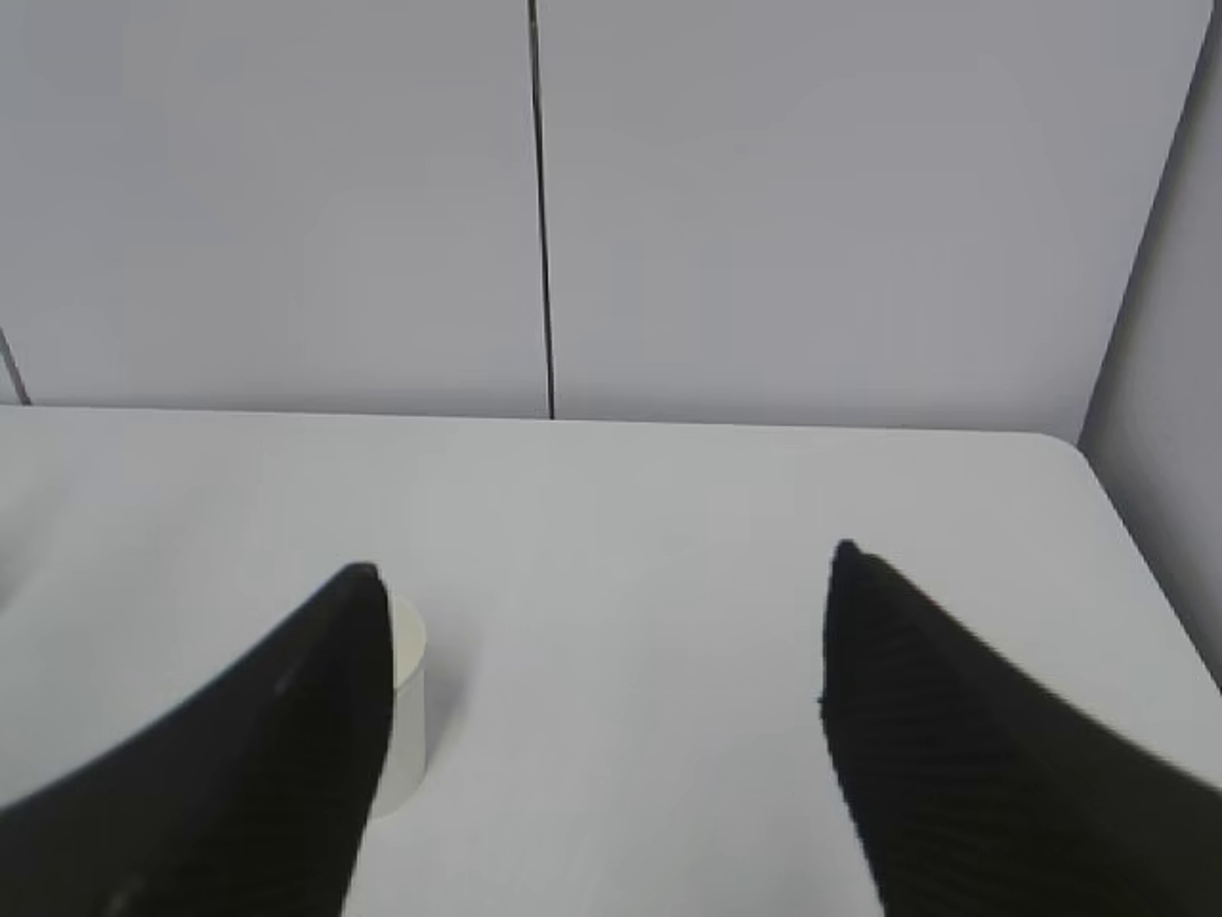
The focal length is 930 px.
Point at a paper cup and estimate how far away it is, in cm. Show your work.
Position in the image: (405, 755)
Endpoints: (396, 809), (415, 609)
Apparent size = √((415 − 396)² + (809 − 609)²) = 201 px
Actual size ≈ 9.6 cm
Distance from the camera = focal length × actual size ÷ apparent size = 930 × 9.6 ÷ 201 = 44.4 cm
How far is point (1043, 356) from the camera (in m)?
0.668
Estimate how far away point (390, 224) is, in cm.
63.1
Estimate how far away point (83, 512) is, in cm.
60.6
